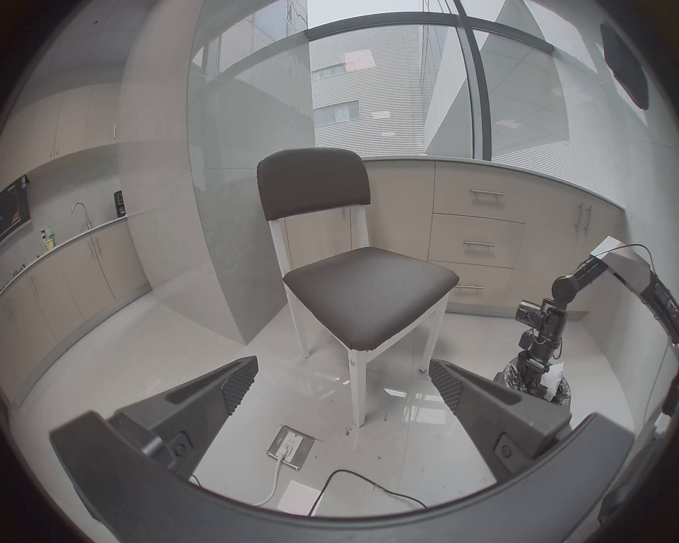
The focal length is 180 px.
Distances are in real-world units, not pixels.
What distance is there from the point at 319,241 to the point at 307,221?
12.6 centimetres

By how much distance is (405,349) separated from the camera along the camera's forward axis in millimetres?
760

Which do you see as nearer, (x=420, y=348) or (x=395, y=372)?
(x=395, y=372)

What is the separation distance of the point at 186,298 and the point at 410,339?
1242 mm

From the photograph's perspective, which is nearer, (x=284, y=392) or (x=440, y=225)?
(x=284, y=392)

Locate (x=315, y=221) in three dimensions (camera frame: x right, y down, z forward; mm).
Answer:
(-125, -253, 921)

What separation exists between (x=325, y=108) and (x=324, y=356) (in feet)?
6.12

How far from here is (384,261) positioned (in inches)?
21.20

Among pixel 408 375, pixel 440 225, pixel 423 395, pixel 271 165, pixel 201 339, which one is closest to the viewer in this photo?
pixel 271 165

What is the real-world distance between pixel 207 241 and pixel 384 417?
2.899ft

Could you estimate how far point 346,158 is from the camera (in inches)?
21.93

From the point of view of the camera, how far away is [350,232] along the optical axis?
2.907 feet

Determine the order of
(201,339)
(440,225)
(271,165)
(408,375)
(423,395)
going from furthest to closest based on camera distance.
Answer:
(201,339)
(440,225)
(408,375)
(423,395)
(271,165)

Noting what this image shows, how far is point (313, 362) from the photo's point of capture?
2.400ft

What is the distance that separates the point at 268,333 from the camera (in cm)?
89.8

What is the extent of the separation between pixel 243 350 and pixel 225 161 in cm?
85.3

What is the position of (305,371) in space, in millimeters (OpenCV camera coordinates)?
(-141, 417, 689)

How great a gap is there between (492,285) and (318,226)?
94.1 centimetres

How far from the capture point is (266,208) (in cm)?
46.5

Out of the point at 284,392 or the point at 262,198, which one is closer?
the point at 262,198

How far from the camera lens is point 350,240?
35.59 inches

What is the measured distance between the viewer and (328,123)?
51.68 inches

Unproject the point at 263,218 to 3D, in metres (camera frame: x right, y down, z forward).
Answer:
(-0.385, -0.262, 0.868)
